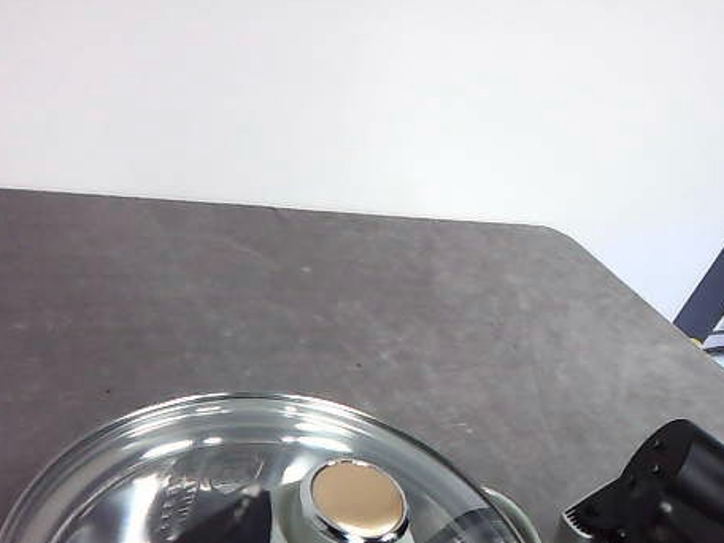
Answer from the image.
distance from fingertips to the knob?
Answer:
The Euclidean distance from the gripper fingertips to the knob is 15.4 cm.
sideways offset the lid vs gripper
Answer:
Laterally, the lid lies away from the gripper tips by 14.5 cm to the left.
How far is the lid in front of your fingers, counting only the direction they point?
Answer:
The gripper's remaining advance to be level with the lid is 16.1 cm.
